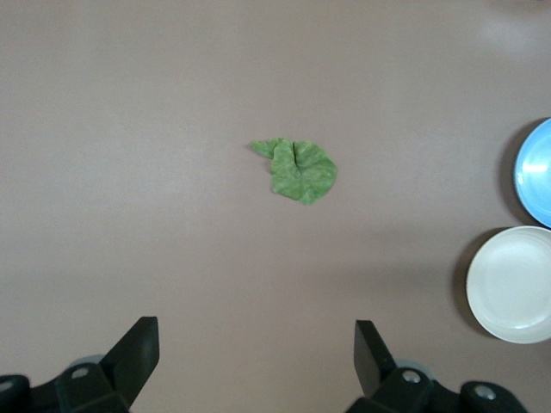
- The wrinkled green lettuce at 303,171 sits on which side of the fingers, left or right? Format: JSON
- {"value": "right"}
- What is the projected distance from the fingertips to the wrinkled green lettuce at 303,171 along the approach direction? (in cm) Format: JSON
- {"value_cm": 40.7}
